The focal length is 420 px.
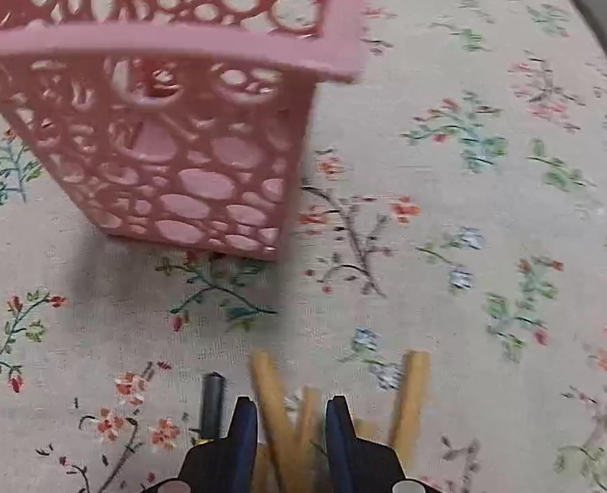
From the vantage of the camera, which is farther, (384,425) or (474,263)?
(474,263)

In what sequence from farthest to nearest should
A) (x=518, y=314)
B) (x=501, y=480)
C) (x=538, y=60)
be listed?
1. (x=538, y=60)
2. (x=518, y=314)
3. (x=501, y=480)

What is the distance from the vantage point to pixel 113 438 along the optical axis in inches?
4.63

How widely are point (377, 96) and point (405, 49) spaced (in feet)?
0.129

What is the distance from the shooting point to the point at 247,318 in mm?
137

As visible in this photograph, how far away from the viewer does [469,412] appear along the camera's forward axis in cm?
13.2

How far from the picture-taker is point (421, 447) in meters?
0.126

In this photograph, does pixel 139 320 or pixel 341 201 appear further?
pixel 341 201

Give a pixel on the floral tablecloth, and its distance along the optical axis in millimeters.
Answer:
(506, 239), 158 millimeters

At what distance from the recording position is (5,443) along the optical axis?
110 mm

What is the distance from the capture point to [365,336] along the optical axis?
13.8cm

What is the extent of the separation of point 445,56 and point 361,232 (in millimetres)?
112

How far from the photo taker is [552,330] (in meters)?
0.146

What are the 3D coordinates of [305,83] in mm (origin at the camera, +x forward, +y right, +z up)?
(60, 0, 24)

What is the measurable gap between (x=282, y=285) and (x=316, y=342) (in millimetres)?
22

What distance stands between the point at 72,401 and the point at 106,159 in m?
0.084

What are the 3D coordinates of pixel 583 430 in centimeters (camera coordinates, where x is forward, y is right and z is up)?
(13.1, 11.5, -6.9)

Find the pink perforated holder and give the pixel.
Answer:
(176, 81)

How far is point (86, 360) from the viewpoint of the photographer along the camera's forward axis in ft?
0.410
